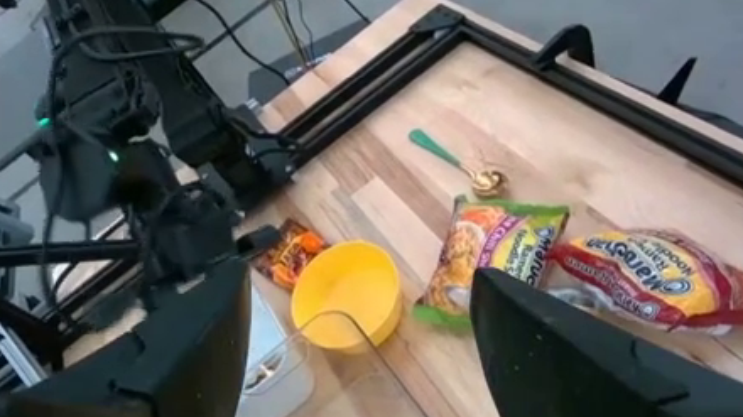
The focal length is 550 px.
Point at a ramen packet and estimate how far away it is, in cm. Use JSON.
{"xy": [505, 232], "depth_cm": 52.2}
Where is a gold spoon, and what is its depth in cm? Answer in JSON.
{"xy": [487, 181], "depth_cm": 60.4}
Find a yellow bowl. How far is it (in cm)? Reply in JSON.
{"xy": [348, 282], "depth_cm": 59.6}
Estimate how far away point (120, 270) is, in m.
0.792
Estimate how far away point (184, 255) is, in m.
0.448
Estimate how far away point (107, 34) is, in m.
0.502
